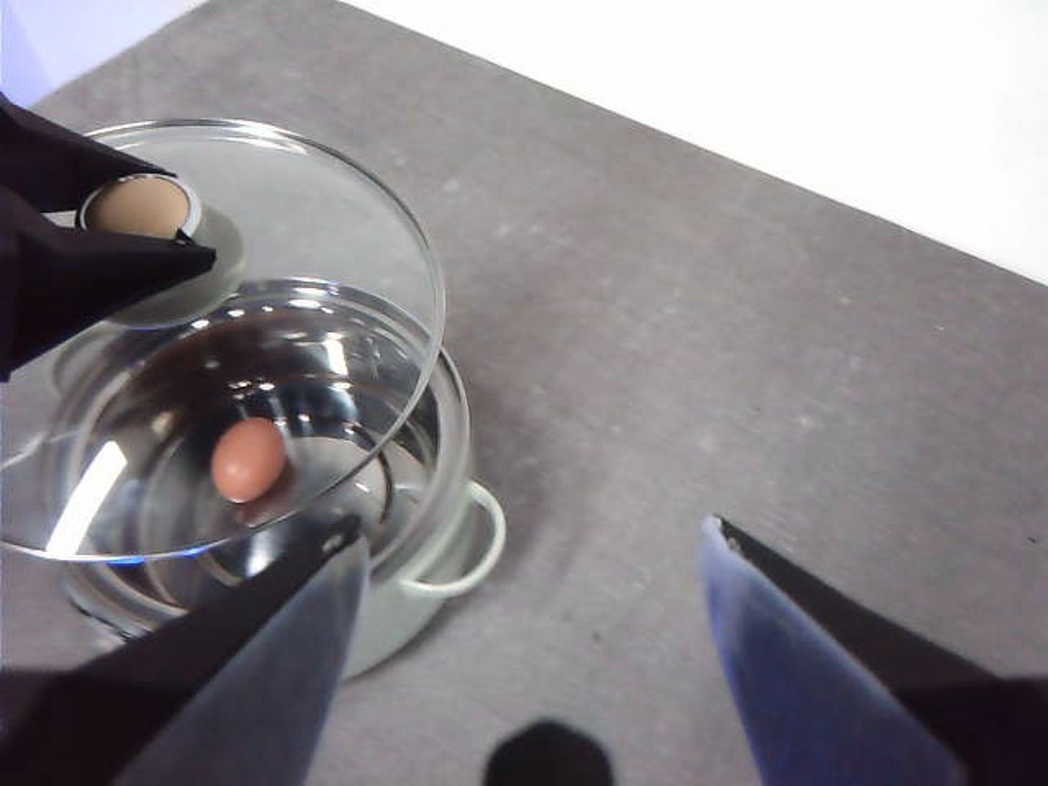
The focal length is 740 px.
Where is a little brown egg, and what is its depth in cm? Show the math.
Pixel: (251, 460)
Opposite edges: (218, 489), (278, 429)
Size in pixels = √((278 − 218)² + (489 − 429)²) = 85 px
True size ≈ 5.2 cm
Depth = focal length × true size / size in pixels = 740 × 5.2 / 85 = 45.3 cm
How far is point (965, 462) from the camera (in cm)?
59.3
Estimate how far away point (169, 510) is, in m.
0.49
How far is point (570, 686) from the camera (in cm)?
48.5
